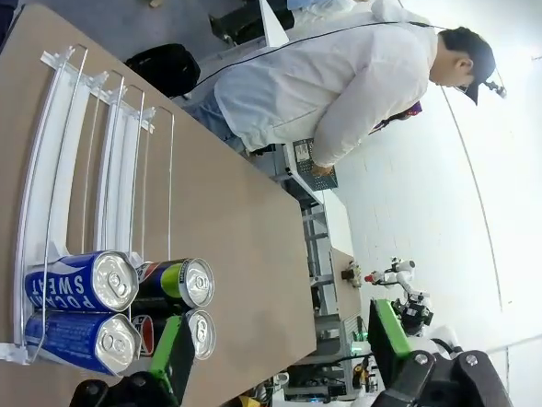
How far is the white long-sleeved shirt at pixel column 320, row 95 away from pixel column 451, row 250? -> I'd say 344 centimeters.
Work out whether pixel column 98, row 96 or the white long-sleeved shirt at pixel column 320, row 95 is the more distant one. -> The white long-sleeved shirt at pixel column 320, row 95 is the farther one.
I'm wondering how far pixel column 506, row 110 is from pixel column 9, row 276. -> Just about 479 centimeters.
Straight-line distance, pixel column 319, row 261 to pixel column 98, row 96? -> Straight line: 322 centimeters.
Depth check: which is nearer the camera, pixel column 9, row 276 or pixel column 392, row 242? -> Pixel column 9, row 276, by the look of it.
